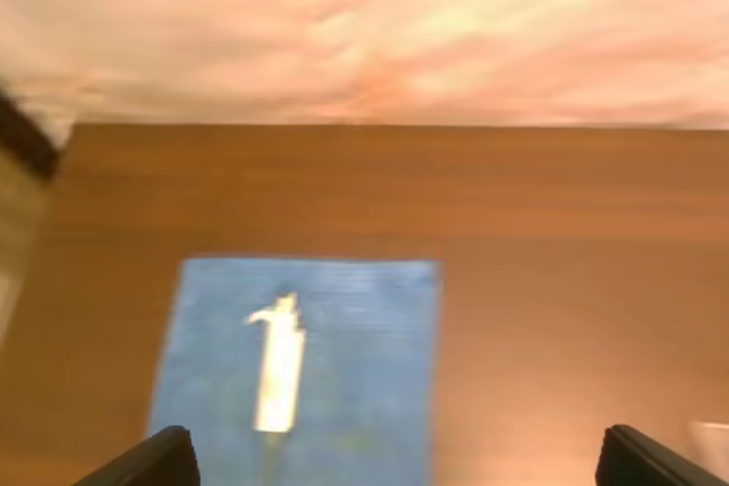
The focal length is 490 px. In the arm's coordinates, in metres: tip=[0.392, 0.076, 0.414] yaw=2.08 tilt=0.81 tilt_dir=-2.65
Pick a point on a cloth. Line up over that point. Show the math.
Cloth: at (366, 381)
Where the gripper would land: (402, 454)
Error right in the picture ≈ -0.038 m
Error up in the picture ≈ 0.069 m
Picture right, in the arm's axes = (cos(yaw), sin(yaw)) = (cos(2.08), sin(2.08)) = (-0.487, 0.873)
Picture up, in the arm's axes = (-sin(yaw), cos(yaw)) = (-0.873, -0.487)
Move = error right × picture right + error up × picture up = -0.038 × (-0.487, 0.873) + 0.069 × (-0.873, -0.487) = (-0.042, -0.067) m
Target = tip + move = (0.392, 0.076) + (-0.042, -0.067) = (0.350, 0.009) m
Distance to move = √((-0.042)² + (-0.067)²) = 0.079 m
Already lined up (within 0.02 m)? 0.079 ≥ 0.02, so no
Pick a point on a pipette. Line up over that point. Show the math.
Pipette: at (277, 365)
Where the gripper would land: (402, 454)
Error right in the picture ≈ -0.134 m
Error up in the picture ≈ 0.084 m
Picture right, in the arm's axes = (cos(yaw), sin(yaw)) = (cos(2.08), sin(2.08)) = (-0.487, 0.873)
Picture up, in the arm's axes = (-sin(yaw), cos(yaw)) = (-0.873, -0.487)
Move = error right × picture right + error up × picture up = -0.134 × (-0.487, 0.873) + 0.084 × (-0.873, -0.487) = (-0.008, -0.158) m
Target = tip + move = (0.392, 0.076) + (-0.008, -0.158) = (0.384, -0.082) m
Distance to move = √((-0.008)² + (-0.158)²) = 0.158 m
Already lined up (within 0.02 m)? 0.158 ≥ 0.02, so no
